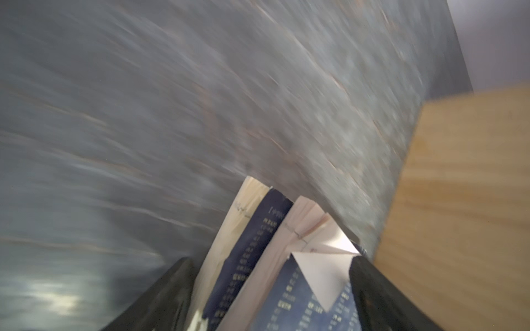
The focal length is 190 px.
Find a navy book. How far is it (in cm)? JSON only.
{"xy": [273, 208], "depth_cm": 10.1}
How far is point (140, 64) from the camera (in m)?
0.085
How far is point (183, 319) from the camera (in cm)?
8.1
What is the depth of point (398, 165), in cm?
19.6
